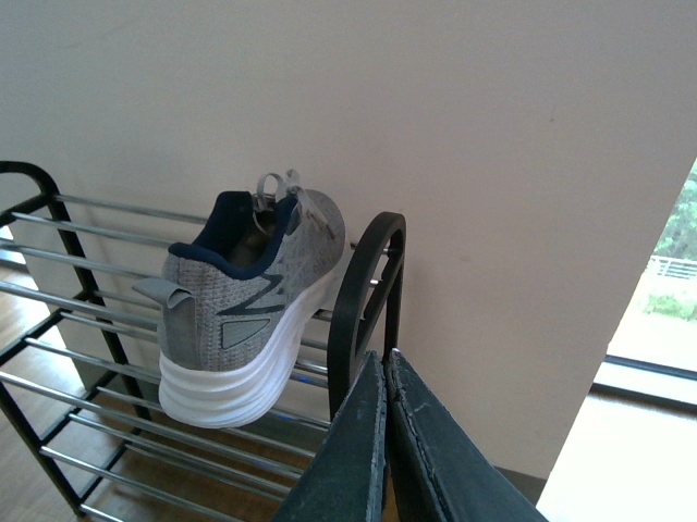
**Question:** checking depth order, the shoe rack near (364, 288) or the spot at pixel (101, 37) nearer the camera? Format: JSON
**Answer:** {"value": "shoe rack near (364, 288)"}

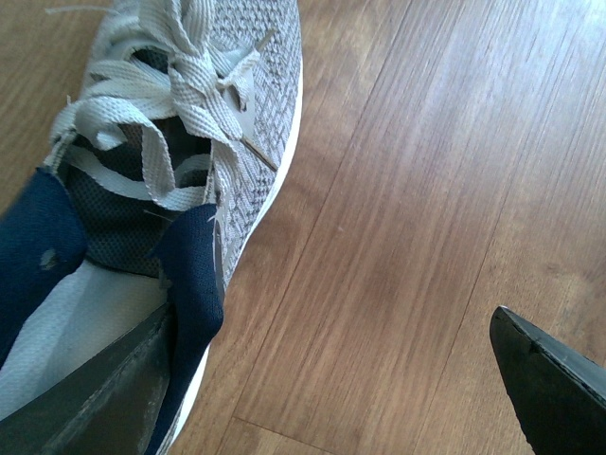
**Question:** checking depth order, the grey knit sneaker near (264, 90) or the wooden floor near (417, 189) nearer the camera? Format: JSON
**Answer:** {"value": "grey knit sneaker"}

